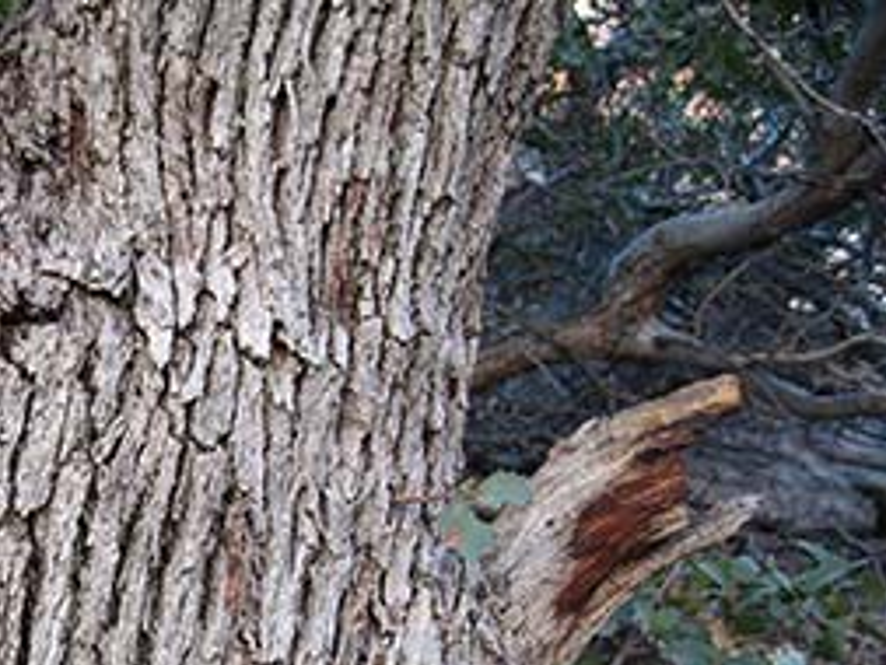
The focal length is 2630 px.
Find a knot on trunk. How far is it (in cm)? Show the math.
Position in the image: (607, 523)
Edges: (513, 642), (719, 379)
Span in the image = √((719 - 513)² + (642 - 379)²) = 334 px
True span ≈ 15.6 cm
Distance = focal length · true span / span in the image = 2630 · 15.6 / 334 = 122.8 cm
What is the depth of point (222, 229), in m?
1.172
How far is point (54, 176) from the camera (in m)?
1.186
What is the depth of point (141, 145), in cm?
117.5
